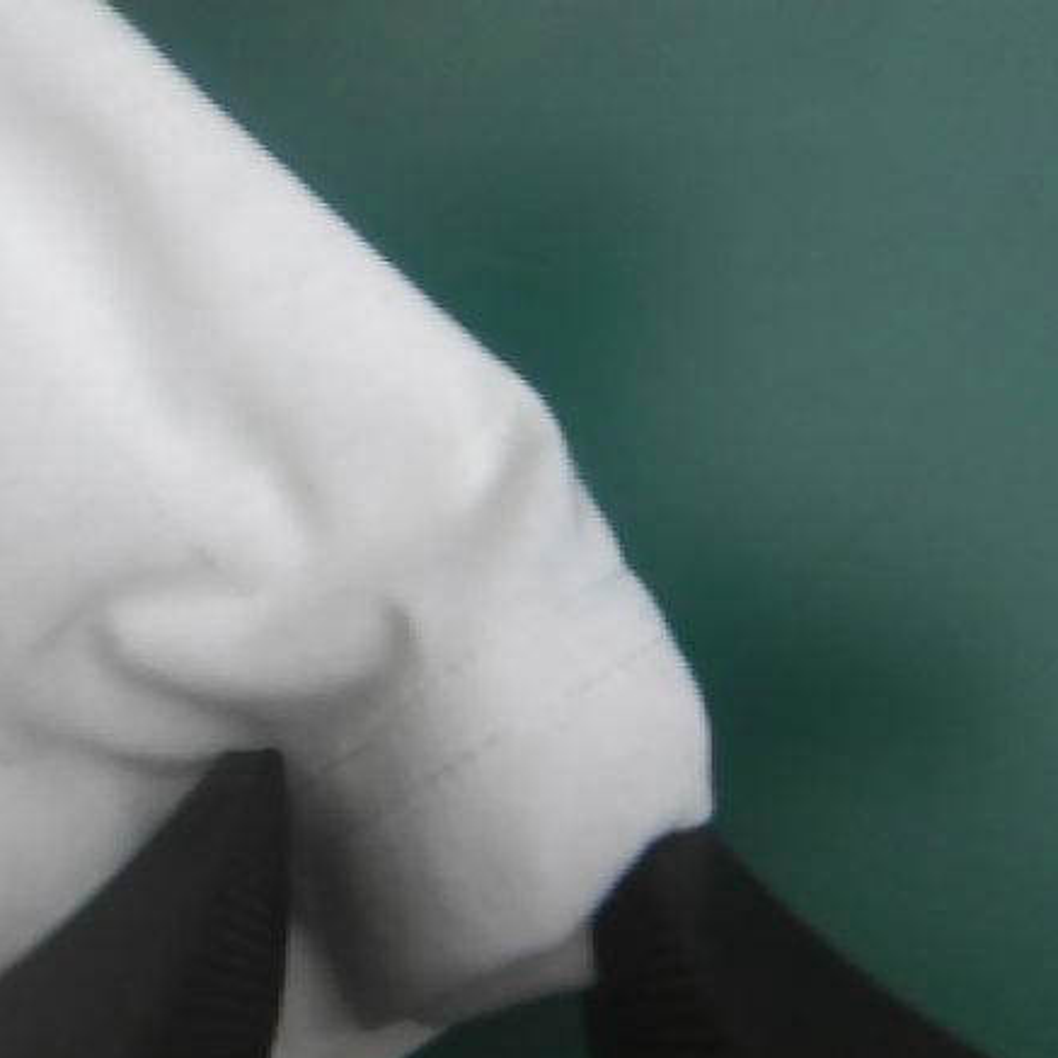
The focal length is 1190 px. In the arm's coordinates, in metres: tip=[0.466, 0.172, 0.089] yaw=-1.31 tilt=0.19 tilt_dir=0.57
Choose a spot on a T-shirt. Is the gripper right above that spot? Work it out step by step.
T-shirt: at (15, 485)
Where the gripper would land: (434, 839)
Error right in the picture ~ -0.041 m
Error up in the picture ~ 0.035 m
Picture right, in the arm's axes = (cos(yaw), sin(yaw)) = (cos(-1.31), sin(-1.31)) = (0.258, -0.966)
Picture up, in the arm's axes = (-sin(yaw), cos(yaw)) = (0.966, 0.258)
Move = error right * picture right + error up * picture up = -0.041 * (0.258, -0.966) + 0.035 * (0.966, 0.258) = (0.023, 0.049) m
Target = tip + move = (0.466, 0.172) + (0.023, 0.049) = (0.489, 0.221) m
Distance to move = sqrt(0.023**2 + 0.049**2) = 0.054 m
Lined up (within 0.02 m)? 0.054 >= 0.02, so no
